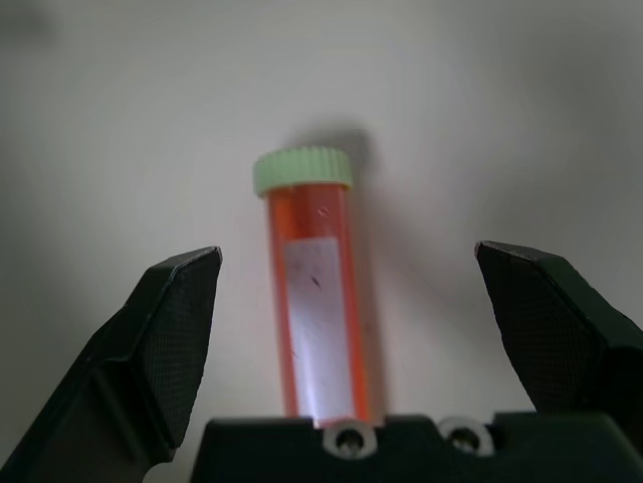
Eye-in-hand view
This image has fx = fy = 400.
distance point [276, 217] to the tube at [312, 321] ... 3.6 centimeters
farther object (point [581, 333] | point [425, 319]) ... Point [425, 319]
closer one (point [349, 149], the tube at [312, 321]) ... The tube at [312, 321]
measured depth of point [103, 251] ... 15.3 centimeters
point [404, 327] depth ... 14.2 centimeters
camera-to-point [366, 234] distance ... 14.6 centimeters
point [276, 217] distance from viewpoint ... 13.1 centimeters
